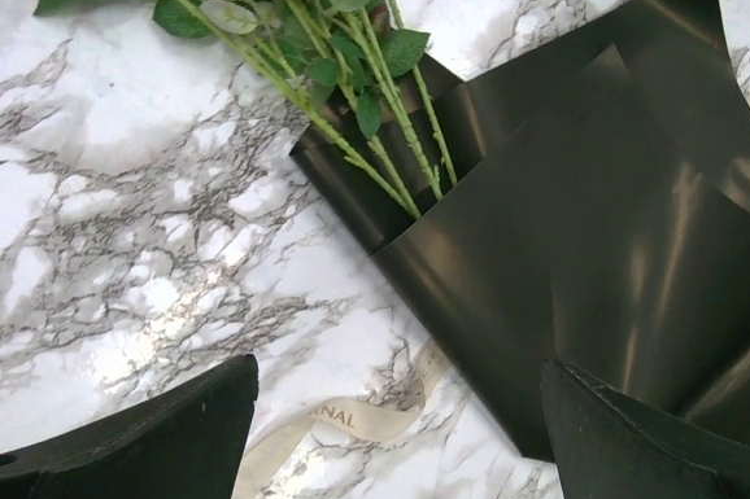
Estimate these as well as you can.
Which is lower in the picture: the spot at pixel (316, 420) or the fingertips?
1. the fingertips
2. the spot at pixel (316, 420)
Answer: 2
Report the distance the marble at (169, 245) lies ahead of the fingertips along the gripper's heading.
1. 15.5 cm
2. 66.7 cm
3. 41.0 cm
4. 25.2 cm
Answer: 1
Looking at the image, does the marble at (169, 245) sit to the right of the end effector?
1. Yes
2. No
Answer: 2
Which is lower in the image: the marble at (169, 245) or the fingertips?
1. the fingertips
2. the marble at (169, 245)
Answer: 1
